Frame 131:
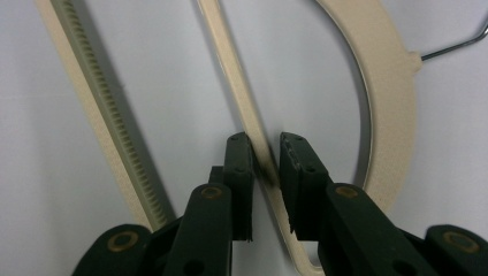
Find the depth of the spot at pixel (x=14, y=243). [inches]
about 5.3 inches
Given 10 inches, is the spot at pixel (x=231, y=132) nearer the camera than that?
yes
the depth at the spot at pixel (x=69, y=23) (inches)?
about 3.7 inches
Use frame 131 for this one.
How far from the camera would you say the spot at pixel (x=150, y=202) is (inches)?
about 4.1 inches
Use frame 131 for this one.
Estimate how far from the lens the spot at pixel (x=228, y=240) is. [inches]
about 2.1 inches
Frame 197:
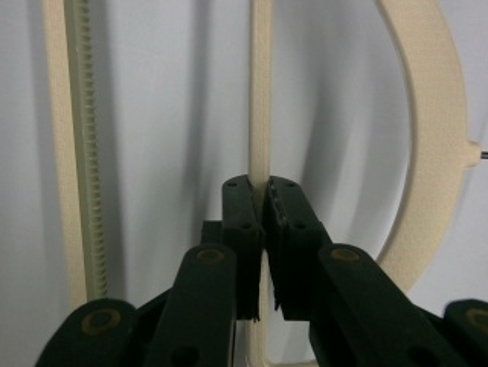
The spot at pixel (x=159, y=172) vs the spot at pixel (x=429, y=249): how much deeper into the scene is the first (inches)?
about 0.9 inches
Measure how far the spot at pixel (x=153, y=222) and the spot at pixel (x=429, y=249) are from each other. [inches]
about 3.6 inches
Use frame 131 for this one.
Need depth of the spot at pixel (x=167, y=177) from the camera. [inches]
about 5.0 inches
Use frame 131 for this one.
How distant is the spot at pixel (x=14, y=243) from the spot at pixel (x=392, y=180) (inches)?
about 7.6 inches
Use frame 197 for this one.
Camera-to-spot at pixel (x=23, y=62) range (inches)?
about 3.9 inches
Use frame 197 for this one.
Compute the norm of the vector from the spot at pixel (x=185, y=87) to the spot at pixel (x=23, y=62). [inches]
about 2.0 inches
